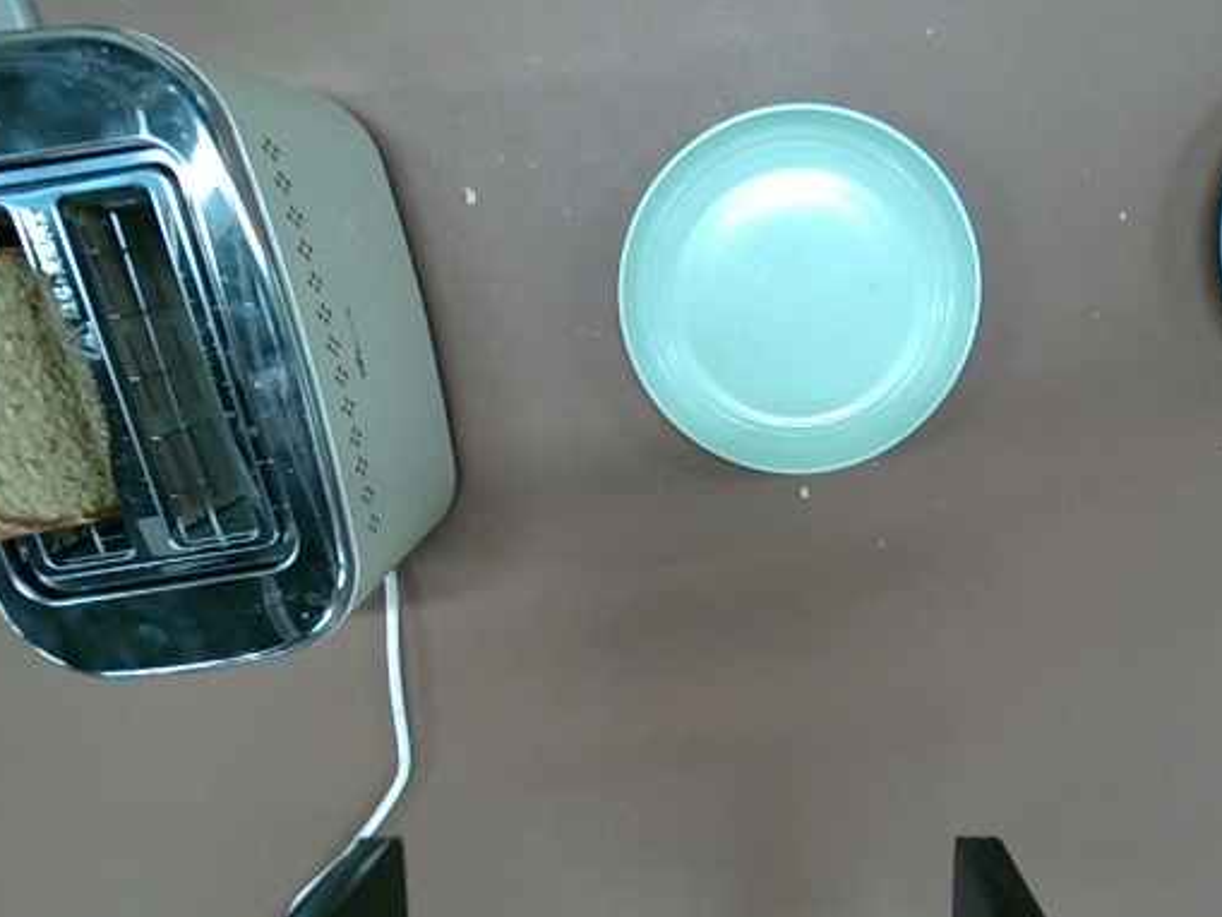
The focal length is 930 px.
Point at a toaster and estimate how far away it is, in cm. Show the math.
Position in the image: (202, 217)
Opposite edges: (204, 67), (218, 663)
Apparent size = sqrt((218 - 204)^2 + (663 - 67)^2) = 596 px
Physical size: about 23.5 cm
Distance from the camera = focal length * physical size / apparent size = 930 * 23.5 / 596 = 36.7 cm
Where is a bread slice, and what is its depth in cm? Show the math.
Position in the image: (39, 440)
Opposite edges: (43, 291), (43, 529)
Apparent size = 529 - 291 = 238 px
Physical size: about 9.3 cm
Distance from the camera = focal length * physical size / apparent size = 930 * 9.3 / 238 = 36.3 cm
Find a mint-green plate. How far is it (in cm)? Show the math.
Position in the image: (800, 260)
Opposite edges: (800, 104), (800, 471)
Apparent size = 471 - 104 = 367 px
Physical size: about 19.9 cm
Distance from the camera = focal length * physical size / apparent size = 930 * 19.9 / 367 = 50.4 cm
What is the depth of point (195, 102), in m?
0.333
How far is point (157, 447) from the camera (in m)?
0.376
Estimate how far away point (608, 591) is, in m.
0.580
